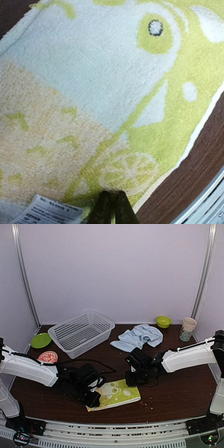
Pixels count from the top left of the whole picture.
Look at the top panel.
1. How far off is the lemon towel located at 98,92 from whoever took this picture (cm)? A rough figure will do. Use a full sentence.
In this image, the depth of the lemon towel located at 98,92 is roughly 7 centimeters.
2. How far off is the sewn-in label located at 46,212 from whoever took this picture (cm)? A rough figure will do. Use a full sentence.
In this image, the depth of the sewn-in label located at 46,212 is roughly 7 centimeters.
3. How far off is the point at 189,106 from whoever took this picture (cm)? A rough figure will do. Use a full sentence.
In this image, the depth of the point at 189,106 is roughly 10 centimeters.
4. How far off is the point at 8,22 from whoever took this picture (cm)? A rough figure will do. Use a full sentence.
In this image, the depth of the point at 8,22 is roughly 6 centimeters.
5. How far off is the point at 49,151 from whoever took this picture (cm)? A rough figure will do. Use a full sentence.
In this image, the depth of the point at 49,151 is roughly 7 centimeters.
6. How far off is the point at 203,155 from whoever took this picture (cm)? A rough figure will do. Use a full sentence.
In this image, the depth of the point at 203,155 is roughly 12 centimeters.
